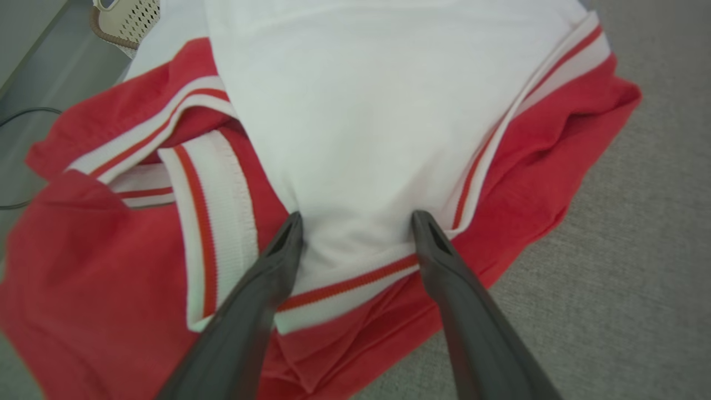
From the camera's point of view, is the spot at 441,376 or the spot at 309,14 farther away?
the spot at 309,14
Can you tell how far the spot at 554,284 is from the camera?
110 millimeters
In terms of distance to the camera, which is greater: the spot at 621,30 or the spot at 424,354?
the spot at 621,30
